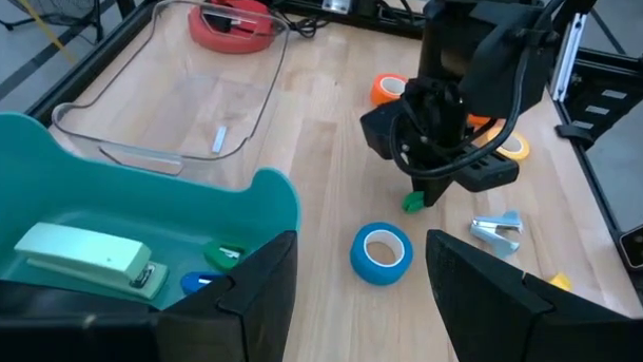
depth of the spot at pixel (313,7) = 25.5 in
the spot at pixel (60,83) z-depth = 17.4 in
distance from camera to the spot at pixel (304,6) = 25.5 in
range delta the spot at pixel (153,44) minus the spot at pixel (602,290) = 6.7 in
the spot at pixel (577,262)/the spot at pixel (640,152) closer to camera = the spot at pixel (577,262)
